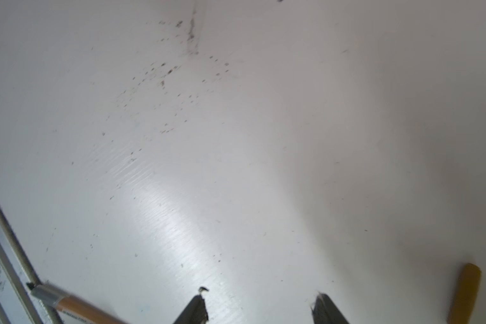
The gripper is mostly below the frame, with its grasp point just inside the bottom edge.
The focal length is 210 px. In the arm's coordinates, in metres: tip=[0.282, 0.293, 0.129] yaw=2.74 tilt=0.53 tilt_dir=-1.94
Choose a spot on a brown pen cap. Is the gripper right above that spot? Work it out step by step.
Brown pen cap: at (463, 298)
Going straight down, the gripper lands at: (260, 248)
Gap right in the image ≈ 0.184 m
Gap up in the image ≈ -0.040 m
Image right, in the arm's axes = (cos(yaw), sin(yaw)) = (cos(2.74), sin(2.74)) = (-0.920, 0.391)
Image up, in the arm's axes = (-sin(yaw), cos(yaw)) = (-0.391, -0.920)
Move = gap right · image right + gap up · image up = 0.184 · (-0.920, 0.391) + (-0.040) · (-0.391, -0.920) = (-0.154, 0.109) m
Target = tip + move = (0.282, 0.293) + (-0.154, 0.109) = (0.128, 0.402) m
Length of the move = √((-0.154)² + 0.109²) = 0.189 m
Lined up (within 0.02 m)? 0.189 ≥ 0.02, so no
